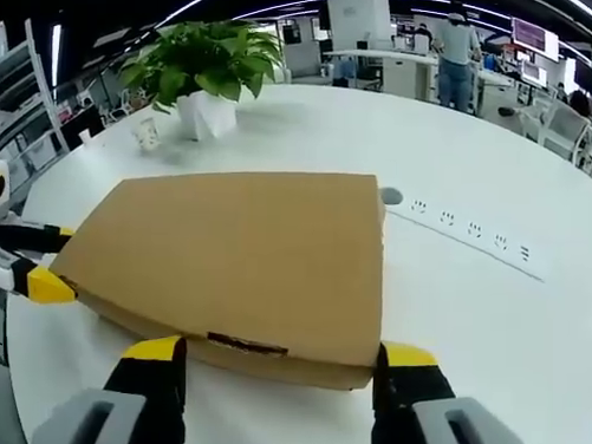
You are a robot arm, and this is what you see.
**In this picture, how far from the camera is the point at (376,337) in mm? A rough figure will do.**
95 mm.

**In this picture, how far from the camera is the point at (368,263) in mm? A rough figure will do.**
125 mm.

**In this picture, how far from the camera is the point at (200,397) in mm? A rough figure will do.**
155 mm.

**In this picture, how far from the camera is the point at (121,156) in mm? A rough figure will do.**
608 mm.

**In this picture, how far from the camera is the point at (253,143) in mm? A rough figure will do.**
502 mm.

